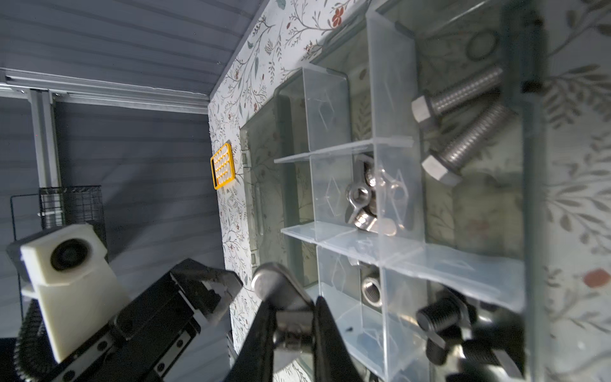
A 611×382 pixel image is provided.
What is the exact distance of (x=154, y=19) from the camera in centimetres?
39.0

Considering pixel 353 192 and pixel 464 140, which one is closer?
pixel 464 140

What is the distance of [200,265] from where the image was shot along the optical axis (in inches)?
7.81

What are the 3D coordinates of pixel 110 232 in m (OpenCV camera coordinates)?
(-0.498, 0.116, 0.581)

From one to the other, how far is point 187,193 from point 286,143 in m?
0.56

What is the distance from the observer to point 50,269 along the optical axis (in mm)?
139

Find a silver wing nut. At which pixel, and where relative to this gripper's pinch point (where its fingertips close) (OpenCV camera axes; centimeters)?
(281, 290), offset (-0.4, -1.2, -1.0)

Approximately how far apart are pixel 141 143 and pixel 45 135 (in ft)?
0.61

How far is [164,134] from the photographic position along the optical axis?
664mm

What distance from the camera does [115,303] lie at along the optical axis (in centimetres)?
18.1

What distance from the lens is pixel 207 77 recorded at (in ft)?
1.99

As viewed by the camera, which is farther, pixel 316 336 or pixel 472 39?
pixel 472 39

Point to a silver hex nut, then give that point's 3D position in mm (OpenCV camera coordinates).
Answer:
(370, 290), at (71, 92, 201)

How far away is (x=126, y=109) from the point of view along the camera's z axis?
613 mm

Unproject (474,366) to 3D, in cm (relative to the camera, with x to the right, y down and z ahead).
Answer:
(12.3, 11.5, 14.6)

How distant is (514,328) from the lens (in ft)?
0.41

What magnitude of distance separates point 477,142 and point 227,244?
23.92 inches

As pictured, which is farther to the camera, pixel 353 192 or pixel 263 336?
pixel 353 192

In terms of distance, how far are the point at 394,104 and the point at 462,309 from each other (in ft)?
0.43
